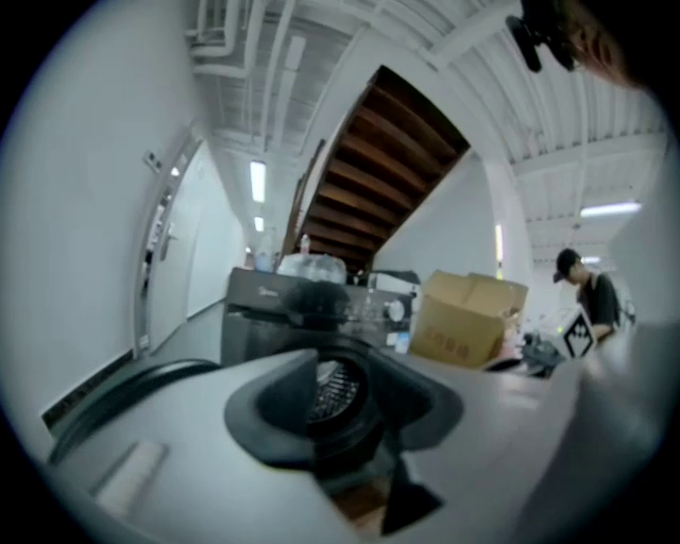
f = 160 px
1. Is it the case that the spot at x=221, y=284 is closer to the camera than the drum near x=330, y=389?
No.
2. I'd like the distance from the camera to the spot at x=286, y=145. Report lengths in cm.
About 160.2 centimeters.
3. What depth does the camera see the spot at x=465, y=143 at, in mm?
About 1151 millimeters.
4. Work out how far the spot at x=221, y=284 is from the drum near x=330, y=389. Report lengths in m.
About 3.486 meters.
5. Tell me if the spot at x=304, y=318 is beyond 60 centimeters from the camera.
No.
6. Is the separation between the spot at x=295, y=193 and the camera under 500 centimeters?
Yes.
